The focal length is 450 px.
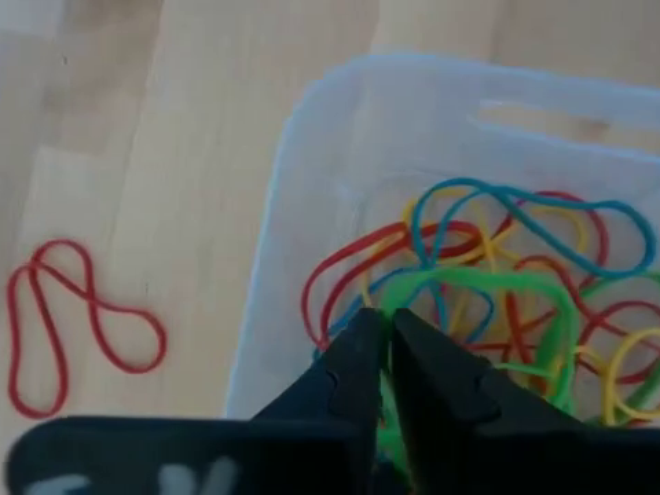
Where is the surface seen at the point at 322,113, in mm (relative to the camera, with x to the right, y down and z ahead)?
(-3, -55, 183)

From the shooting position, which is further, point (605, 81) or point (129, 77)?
point (129, 77)

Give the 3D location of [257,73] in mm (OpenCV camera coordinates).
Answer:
(-30, -73, 187)

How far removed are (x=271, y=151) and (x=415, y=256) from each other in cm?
7.3

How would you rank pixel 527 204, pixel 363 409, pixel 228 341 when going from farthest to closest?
pixel 228 341 > pixel 527 204 > pixel 363 409

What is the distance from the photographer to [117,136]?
19.6 cm

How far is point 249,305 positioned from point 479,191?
102mm

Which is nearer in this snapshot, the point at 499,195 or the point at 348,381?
the point at 348,381

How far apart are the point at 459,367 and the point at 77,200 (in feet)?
0.62

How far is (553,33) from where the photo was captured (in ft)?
0.56

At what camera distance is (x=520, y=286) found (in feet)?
0.52

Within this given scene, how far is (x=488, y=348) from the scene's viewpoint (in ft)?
0.53

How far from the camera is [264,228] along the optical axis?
0.18 metres

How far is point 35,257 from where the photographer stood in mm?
200

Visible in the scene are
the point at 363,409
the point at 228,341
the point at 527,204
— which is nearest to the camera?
the point at 363,409

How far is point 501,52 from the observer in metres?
0.17

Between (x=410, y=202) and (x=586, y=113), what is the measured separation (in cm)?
7.4

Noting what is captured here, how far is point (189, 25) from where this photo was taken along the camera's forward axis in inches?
7.56

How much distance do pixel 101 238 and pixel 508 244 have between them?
171 millimetres

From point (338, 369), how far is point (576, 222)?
130 mm

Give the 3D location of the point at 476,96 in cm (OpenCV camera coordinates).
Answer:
(5.7, -5.9, 17.4)

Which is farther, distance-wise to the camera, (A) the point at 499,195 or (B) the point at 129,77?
(B) the point at 129,77

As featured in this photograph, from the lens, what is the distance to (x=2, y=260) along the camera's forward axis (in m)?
0.20
